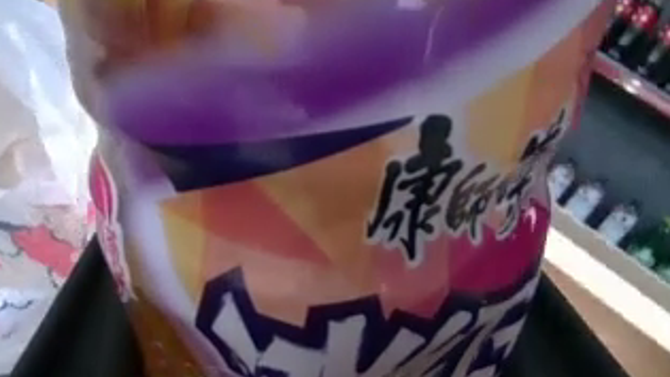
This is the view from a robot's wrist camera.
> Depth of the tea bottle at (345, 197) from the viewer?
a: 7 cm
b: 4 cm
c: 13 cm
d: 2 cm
a
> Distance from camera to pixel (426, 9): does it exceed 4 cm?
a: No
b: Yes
b
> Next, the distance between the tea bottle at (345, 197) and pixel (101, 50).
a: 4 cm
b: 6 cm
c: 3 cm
c
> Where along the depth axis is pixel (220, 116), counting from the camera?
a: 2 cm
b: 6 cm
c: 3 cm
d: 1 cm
b
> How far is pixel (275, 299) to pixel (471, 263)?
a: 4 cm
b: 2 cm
b
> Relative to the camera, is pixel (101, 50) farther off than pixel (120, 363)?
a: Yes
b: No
b
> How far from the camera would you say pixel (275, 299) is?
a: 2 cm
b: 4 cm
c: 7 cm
c
